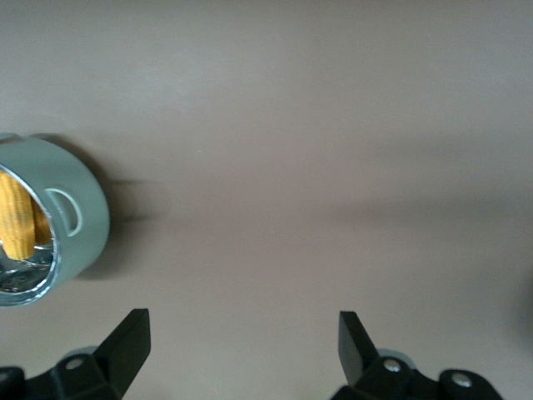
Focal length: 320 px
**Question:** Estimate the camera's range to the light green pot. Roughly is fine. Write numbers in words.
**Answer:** four hundred fifty-eight millimetres

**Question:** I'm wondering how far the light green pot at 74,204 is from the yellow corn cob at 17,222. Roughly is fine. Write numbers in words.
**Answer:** one hundred twenty-two millimetres

